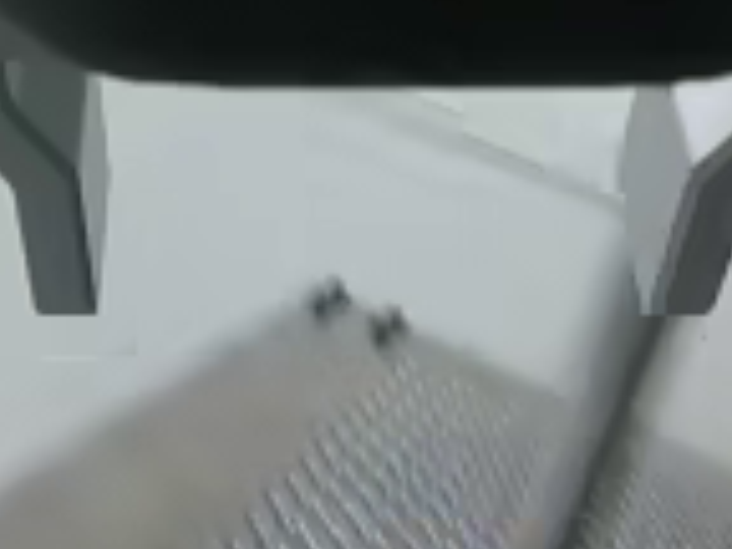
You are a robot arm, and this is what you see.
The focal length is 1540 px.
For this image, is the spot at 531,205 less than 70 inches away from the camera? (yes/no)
Yes
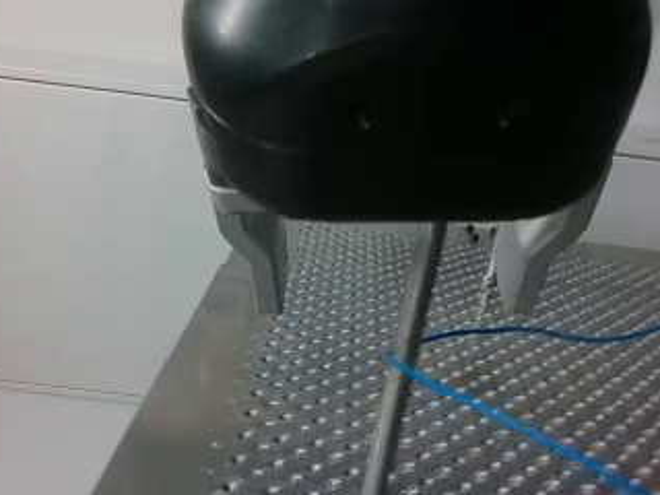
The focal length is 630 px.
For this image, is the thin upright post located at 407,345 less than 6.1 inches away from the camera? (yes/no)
No
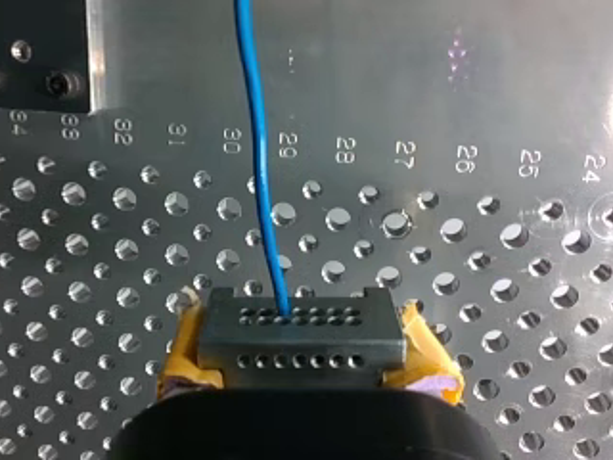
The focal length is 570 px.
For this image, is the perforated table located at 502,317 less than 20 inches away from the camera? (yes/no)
Yes
